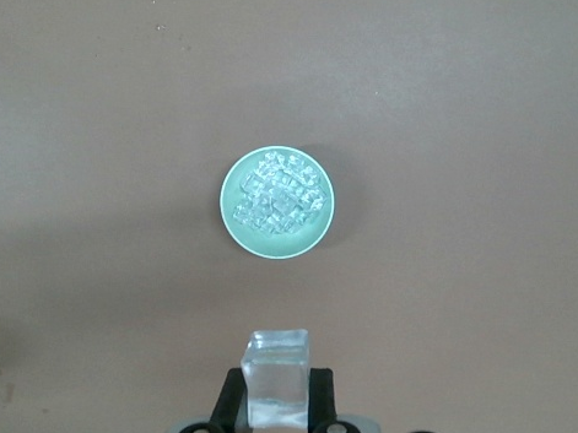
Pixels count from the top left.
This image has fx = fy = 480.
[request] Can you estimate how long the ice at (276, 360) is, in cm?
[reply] About 3.1 cm.
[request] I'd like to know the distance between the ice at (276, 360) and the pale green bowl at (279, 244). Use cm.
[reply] About 43.6 cm.
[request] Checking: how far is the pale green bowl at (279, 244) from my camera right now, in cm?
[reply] About 58.4 cm.
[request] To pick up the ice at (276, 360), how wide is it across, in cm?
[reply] About 1.9 cm.
